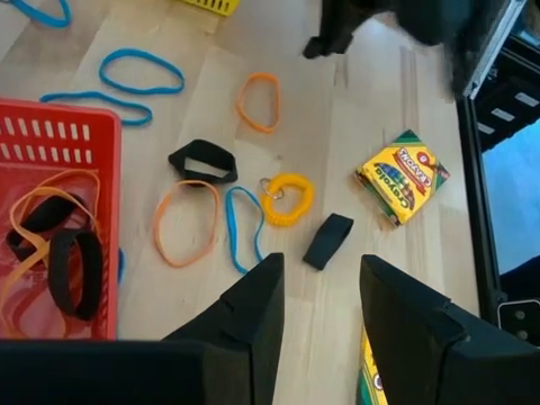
end effector aim correction toward the red basket at (1, 144) = left 196 mm, up 13 mm
tool tip to the red basket at (1, 144) along axis = 137 mm
